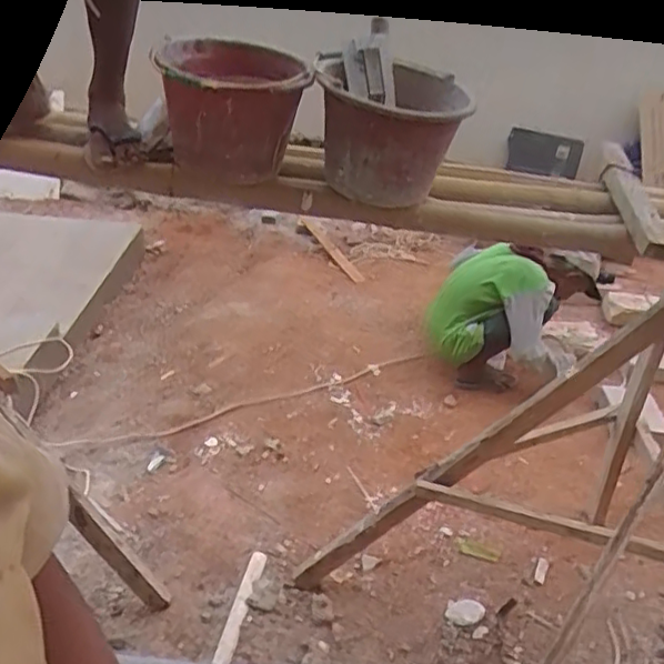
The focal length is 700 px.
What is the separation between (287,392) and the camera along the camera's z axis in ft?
9.272

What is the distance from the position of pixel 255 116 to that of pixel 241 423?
67.11 inches

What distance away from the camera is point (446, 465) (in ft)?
6.208

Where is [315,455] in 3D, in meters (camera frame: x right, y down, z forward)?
(-0.060, 0.459, 2.575)

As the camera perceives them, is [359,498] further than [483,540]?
Yes

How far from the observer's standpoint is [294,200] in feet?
4.286

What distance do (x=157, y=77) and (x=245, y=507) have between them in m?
1.470

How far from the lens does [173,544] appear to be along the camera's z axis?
7.215 ft

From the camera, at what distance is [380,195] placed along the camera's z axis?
1.211m

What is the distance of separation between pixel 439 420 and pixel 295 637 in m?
1.077

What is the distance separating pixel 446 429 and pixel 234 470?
808 millimetres

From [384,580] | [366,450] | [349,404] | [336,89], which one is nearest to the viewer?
[336,89]

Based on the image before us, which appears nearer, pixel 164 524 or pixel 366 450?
pixel 164 524

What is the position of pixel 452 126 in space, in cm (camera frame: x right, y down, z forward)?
(20.4, -34.9, 117.9)

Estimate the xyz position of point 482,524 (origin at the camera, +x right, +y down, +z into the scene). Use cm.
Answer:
(48.8, 62.4, 225.3)

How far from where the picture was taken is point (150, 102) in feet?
4.446

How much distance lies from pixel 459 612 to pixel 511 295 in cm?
120.3

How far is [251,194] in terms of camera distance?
128.9 centimetres

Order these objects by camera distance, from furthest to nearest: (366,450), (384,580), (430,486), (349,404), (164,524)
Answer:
(349,404) → (366,450) → (164,524) → (384,580) → (430,486)

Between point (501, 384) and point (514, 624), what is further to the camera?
point (501, 384)

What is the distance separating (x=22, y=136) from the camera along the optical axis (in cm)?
131.1

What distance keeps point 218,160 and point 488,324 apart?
67.73 inches

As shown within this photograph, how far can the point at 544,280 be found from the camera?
2.787 metres
